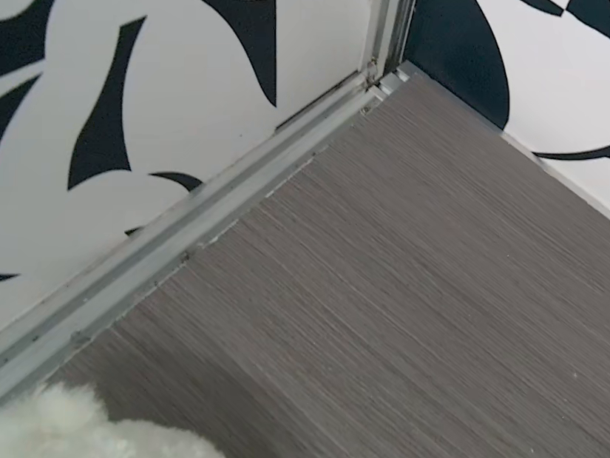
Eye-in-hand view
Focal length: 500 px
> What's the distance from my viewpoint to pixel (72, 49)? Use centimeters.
That's 31.5 centimeters.
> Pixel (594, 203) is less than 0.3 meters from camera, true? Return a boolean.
False
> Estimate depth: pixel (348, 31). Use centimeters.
That's 47.7 centimeters.
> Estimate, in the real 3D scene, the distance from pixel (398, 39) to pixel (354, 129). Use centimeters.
10.5 centimeters or so.
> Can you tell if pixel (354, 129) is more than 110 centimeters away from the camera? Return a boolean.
False
